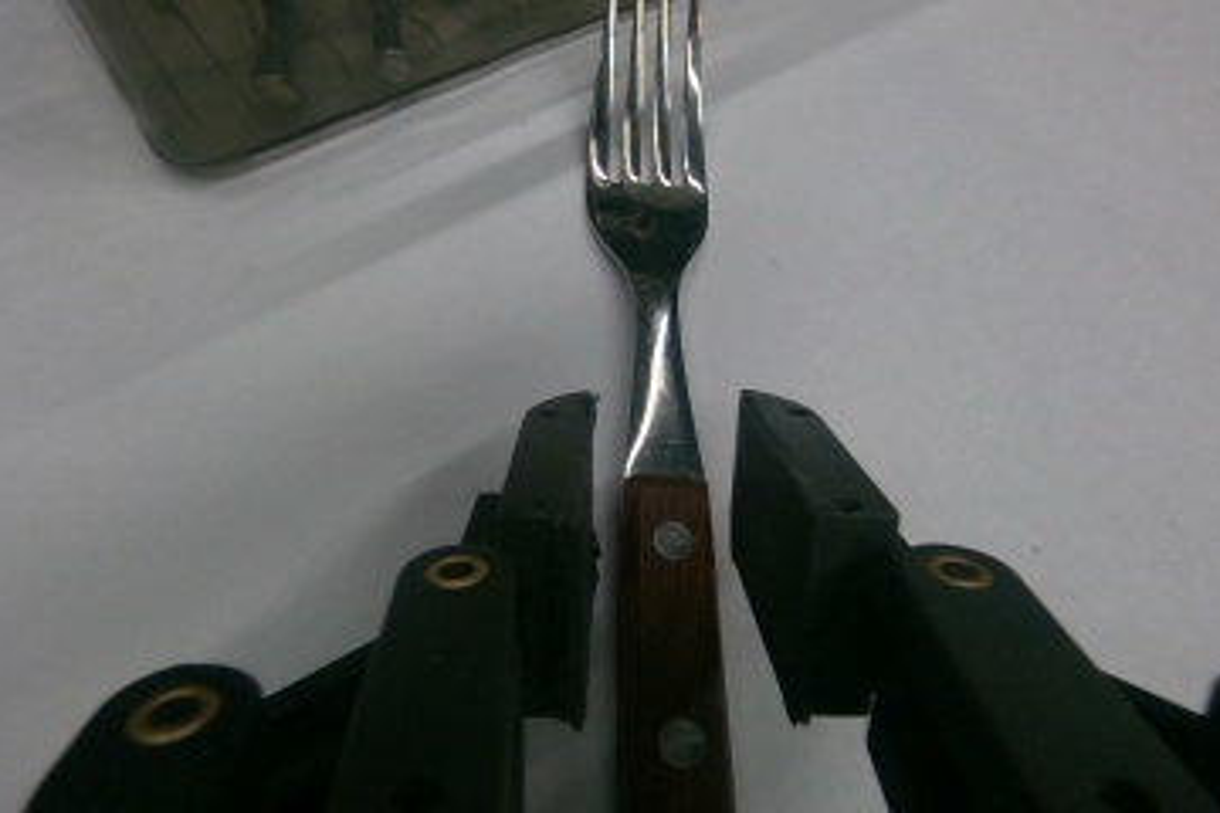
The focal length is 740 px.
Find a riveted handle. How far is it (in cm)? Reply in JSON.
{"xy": [676, 780], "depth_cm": 7.9}
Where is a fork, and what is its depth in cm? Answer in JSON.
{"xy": [645, 198], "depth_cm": 14.6}
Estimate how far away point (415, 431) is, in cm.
12.1
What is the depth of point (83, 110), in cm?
14.5
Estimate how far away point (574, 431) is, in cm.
9.1
